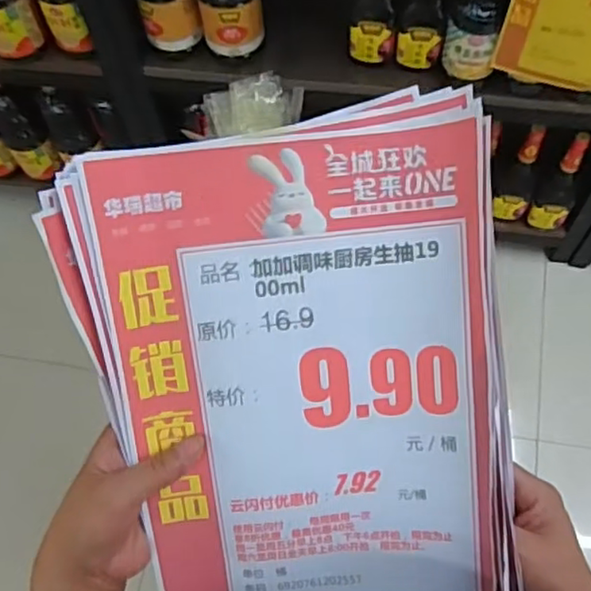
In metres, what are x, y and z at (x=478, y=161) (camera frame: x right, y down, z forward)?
(0.089, -0.062, 0.316)

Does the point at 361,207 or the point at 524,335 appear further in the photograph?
the point at 524,335

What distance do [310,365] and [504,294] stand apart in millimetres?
1303

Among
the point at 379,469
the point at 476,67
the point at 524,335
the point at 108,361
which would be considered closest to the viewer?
the point at 108,361

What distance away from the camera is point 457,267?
33.6 centimetres

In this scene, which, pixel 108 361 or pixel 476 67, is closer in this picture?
pixel 108 361

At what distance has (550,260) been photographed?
1.627m

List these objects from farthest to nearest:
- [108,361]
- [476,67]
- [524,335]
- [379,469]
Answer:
[524,335], [476,67], [379,469], [108,361]

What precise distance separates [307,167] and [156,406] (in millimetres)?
152

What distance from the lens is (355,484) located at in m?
0.356

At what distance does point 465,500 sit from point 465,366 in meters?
0.078

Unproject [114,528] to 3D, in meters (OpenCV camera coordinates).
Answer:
(-0.098, 0.128, 0.326)

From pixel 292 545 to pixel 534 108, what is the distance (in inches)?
43.67

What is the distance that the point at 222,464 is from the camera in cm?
35.0

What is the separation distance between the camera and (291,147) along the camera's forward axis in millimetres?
331

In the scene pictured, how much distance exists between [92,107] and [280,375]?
49.68 inches

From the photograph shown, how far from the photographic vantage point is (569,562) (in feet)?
1.112

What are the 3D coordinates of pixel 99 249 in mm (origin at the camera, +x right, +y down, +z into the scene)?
(-95, -20, 311)

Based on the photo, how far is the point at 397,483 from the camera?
35.5 centimetres

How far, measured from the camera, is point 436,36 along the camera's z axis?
3.870ft

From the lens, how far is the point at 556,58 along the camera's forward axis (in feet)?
3.607

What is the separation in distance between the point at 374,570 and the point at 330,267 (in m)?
0.184

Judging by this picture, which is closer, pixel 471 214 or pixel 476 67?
pixel 471 214
